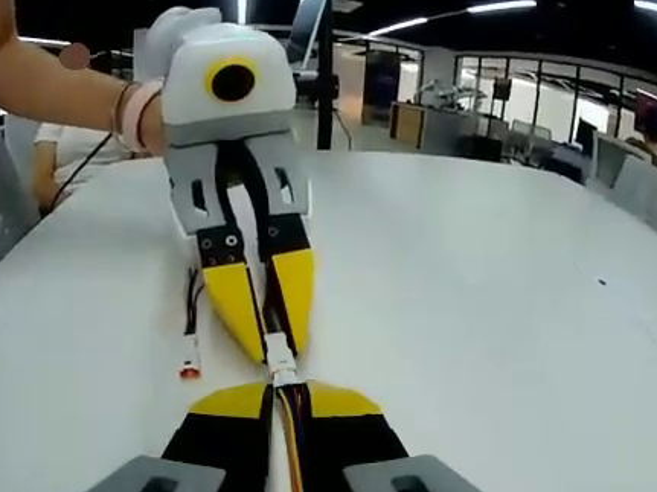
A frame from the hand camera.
Query: How far is the spot at pixel column 163, row 349 from where the picture was taken?
Result: Approximately 5.9 inches.
Query: How far is the spot at pixel column 160, row 437 from where the picture was taken?
Result: Approximately 4.1 inches.
Query: How far is the spot at pixel column 552, row 239 from where the picture was taken?
Result: Approximately 13.4 inches.
